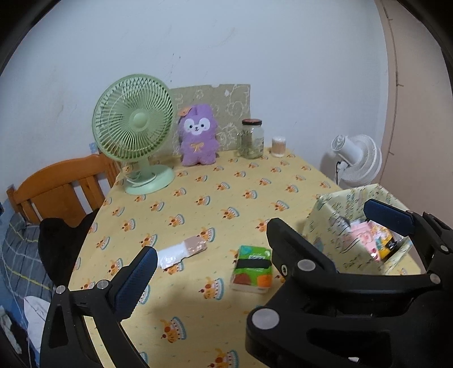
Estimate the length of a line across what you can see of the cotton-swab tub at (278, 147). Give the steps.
Real size: about 8.0 cm
Edge pixels: (277, 157), (279, 136)
Size in the image = sqrt((279 - 277)^2 + (157 - 136)^2) = 21 px
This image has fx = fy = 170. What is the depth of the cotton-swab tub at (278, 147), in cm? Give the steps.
Distance from the camera = focal length * real size / size in the image = 170 * 8.0 / 21 = 64.8 cm
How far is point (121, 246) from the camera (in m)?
0.30
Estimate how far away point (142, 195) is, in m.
0.45
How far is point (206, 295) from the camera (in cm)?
22.5
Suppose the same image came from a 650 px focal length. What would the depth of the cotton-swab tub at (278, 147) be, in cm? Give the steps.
Distance from the camera = focal length * real size / size in the image = 650 * 8.0 / 21 = 247.6 cm
